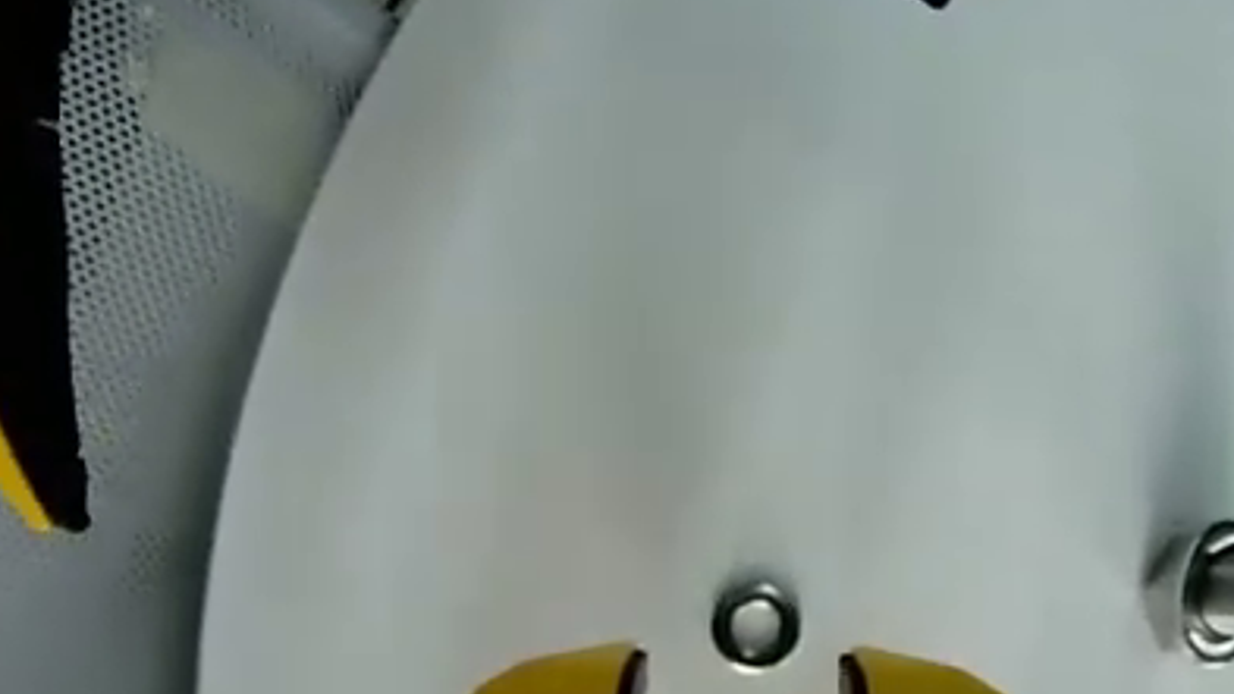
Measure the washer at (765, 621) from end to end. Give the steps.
Actual span ≈ 1.9 cm
Edges: (711, 621), (799, 621)
Span in the image = 799 − 711 = 88 px
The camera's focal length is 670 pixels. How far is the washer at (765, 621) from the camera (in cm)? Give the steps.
Distance from the camera = focal length × actual span ÷ span in the image = 670 × 1.9 ÷ 88 = 14.5 cm
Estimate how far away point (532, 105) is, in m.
0.168
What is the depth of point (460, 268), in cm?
15.7
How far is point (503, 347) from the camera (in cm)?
15.2
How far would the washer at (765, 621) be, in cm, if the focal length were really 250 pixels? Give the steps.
Distance from the camera = focal length × actual span ÷ span in the image = 250 × 1.9 ÷ 88 = 5.4 cm
